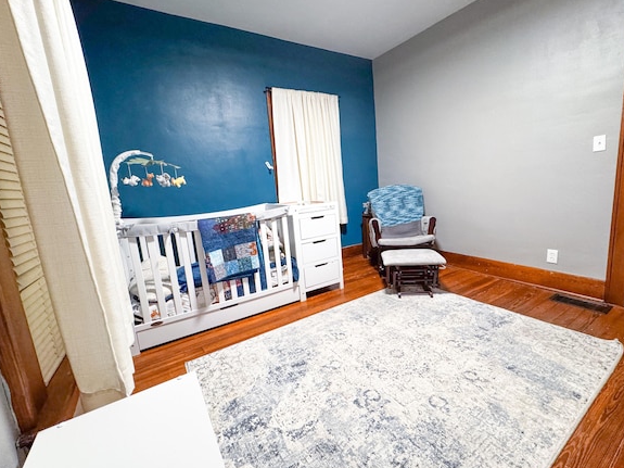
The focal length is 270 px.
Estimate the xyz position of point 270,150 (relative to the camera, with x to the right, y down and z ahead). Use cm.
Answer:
(-43, -90, 297)

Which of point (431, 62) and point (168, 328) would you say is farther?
point (431, 62)

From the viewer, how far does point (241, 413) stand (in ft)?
4.12

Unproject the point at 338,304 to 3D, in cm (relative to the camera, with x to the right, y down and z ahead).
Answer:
(22, 58, 228)

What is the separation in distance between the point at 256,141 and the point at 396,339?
228cm

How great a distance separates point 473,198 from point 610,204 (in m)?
0.97

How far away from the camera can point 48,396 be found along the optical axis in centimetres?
89

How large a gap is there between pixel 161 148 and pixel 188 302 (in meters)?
1.40

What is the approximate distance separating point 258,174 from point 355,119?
1.48 meters

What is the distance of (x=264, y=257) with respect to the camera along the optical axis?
2210 mm

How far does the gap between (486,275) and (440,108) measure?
177 cm

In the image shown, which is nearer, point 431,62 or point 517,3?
point 517,3

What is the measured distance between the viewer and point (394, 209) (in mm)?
2952

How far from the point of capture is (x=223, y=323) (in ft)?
6.90

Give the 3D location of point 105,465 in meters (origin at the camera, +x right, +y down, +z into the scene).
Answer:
(-0.38, 0.42, 0.53)

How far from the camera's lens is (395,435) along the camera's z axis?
107 cm

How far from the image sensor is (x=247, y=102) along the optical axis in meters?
2.78

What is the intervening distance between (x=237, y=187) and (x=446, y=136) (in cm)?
223

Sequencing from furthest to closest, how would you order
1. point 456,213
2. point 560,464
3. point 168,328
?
point 456,213, point 168,328, point 560,464

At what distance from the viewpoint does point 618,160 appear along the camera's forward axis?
1.74 meters

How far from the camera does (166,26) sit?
2.38 metres

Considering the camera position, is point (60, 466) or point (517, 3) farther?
point (517, 3)

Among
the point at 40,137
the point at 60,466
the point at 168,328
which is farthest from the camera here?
the point at 168,328
